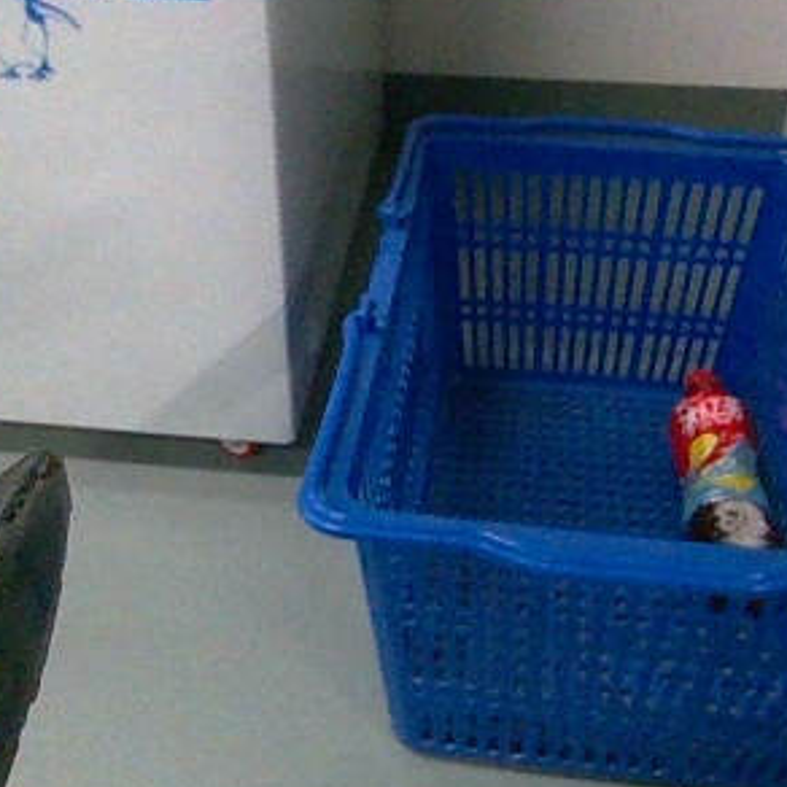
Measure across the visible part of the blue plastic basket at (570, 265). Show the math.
Actual size ≈ 46.3 cm
Opposite edges: (604, 778), (671, 129)
Apparent size = √((671 - 604)² + (778 - 129)²) = 652 px
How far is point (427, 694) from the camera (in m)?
0.634
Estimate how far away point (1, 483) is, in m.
0.090
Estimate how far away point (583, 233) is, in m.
0.885
